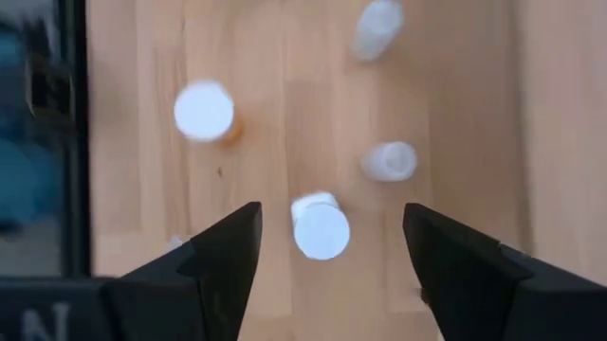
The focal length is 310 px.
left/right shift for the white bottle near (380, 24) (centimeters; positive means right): 5.1
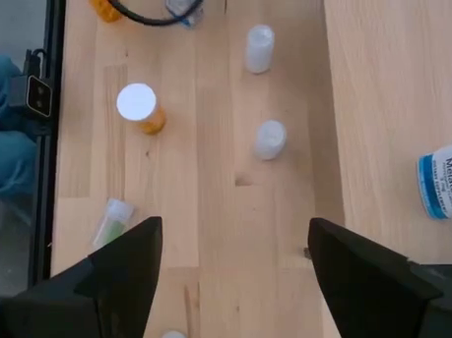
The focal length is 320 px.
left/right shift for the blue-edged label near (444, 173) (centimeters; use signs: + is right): 14.3
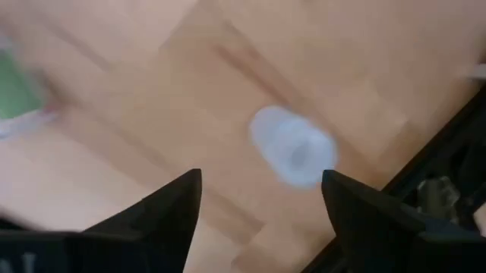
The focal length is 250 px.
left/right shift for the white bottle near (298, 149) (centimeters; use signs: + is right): 3.2
